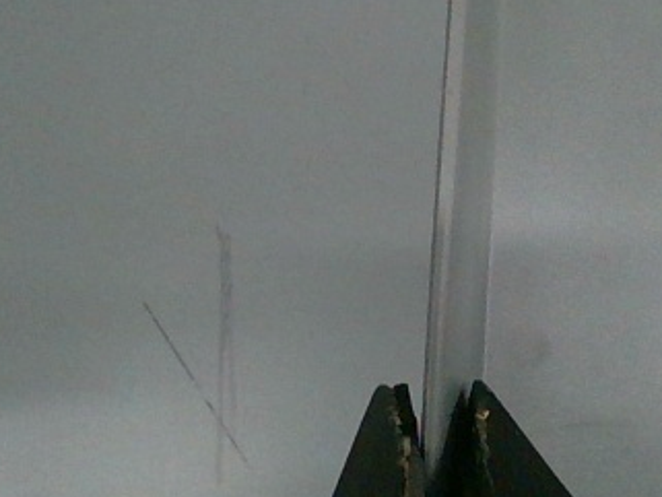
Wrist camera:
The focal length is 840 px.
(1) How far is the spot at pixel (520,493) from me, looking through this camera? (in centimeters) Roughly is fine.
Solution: around 8 cm
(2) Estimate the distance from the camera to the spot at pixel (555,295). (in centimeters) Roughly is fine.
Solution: around 10 cm
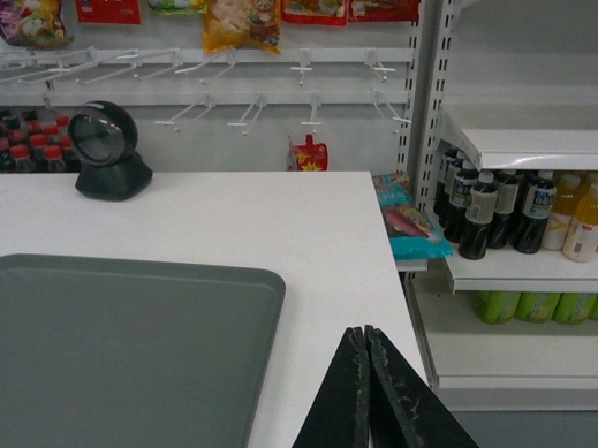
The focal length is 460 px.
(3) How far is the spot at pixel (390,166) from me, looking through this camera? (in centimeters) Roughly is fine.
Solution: around 121 cm
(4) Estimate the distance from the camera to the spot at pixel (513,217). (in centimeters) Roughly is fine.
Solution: around 105 cm
